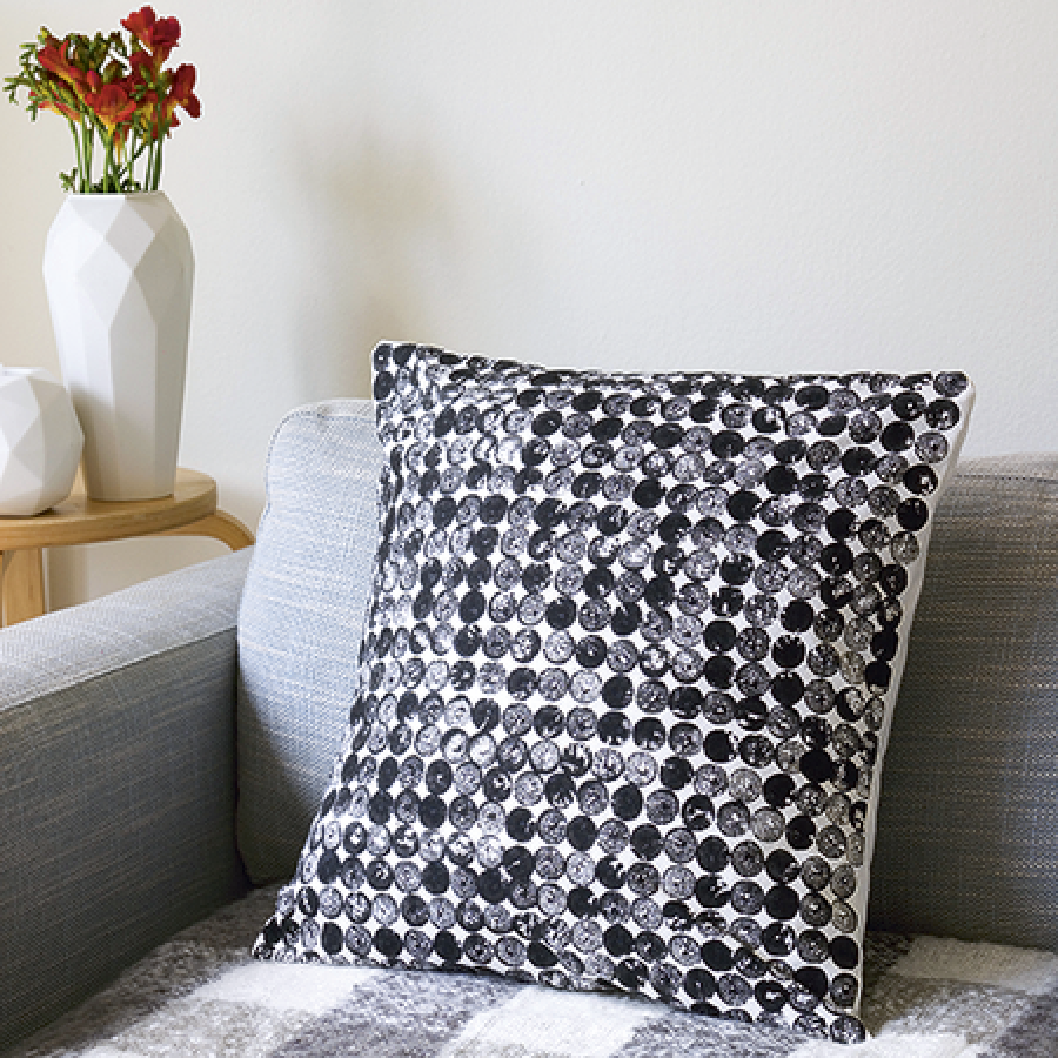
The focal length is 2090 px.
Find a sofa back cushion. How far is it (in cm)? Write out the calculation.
Location: (304, 621)
Edge pixels: (266, 880), (337, 400)
Span in pixels = sqrt((337 - 266)^2 + (880 - 400)^2) = 485 px
Physical span: about 42.5 cm
Depth = focal length * physical span / span in pixels = 2090 * 42.5 / 485 = 183.1 cm
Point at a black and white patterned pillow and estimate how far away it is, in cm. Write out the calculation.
Location: (628, 678)
Edge pixels: (494, 967), (769, 382)
Span in pixels = sqrt((769 - 494)^2 + (967 - 382)^2) = 646 px
Physical span: about 48.6 cm
Depth = focal length * physical span / span in pixels = 2090 * 48.6 / 646 = 157.2 cm
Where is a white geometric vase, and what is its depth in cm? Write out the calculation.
Location: (123, 335)
Edge pixels: (114, 196), (132, 499)
Span in pixels = sqrt((132 - 114)^2 + (499 - 196)^2) = 304 px
Physical span: about 31.2 cm
Depth = focal length * physical span / span in pixels = 2090 * 31.2 / 304 = 214.5 cm
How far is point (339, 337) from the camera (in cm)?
238.0
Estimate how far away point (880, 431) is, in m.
1.58
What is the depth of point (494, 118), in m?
2.23
